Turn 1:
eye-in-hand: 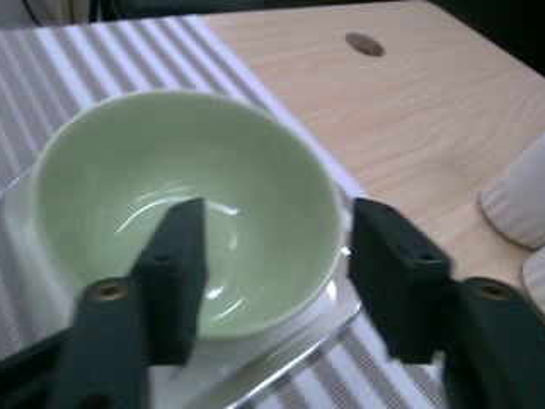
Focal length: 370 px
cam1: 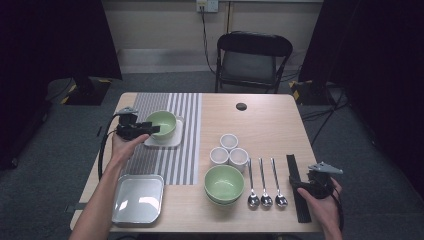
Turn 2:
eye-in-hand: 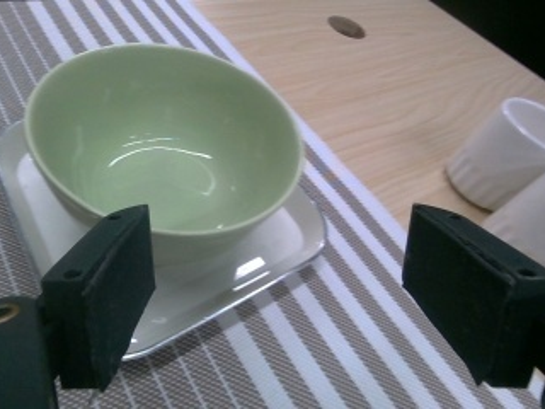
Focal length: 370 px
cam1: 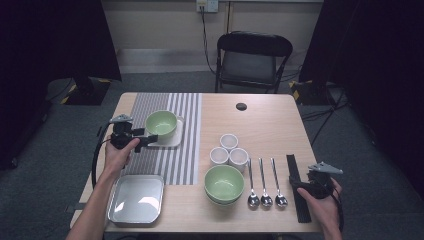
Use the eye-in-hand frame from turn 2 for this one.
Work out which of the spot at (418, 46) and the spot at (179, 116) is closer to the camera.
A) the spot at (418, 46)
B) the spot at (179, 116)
B
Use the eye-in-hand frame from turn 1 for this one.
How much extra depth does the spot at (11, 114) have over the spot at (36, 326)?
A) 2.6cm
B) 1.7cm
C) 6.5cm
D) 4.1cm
C
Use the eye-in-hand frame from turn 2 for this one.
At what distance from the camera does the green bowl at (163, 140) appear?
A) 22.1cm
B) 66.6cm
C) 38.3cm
A
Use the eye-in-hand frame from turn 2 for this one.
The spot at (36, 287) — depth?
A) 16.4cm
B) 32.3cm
A
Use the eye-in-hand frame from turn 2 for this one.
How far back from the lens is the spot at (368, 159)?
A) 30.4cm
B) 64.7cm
A
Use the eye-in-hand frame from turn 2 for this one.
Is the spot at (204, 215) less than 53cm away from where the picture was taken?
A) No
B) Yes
B
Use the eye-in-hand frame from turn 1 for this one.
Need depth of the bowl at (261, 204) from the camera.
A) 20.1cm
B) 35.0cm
A
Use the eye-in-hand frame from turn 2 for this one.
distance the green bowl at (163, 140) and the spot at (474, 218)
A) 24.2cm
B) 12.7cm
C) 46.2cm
A
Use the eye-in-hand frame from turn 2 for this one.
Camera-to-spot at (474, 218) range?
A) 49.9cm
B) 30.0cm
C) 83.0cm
B
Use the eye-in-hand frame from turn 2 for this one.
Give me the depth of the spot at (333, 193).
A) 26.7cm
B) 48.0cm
A
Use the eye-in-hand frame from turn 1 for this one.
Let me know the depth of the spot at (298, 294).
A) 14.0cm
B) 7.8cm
A
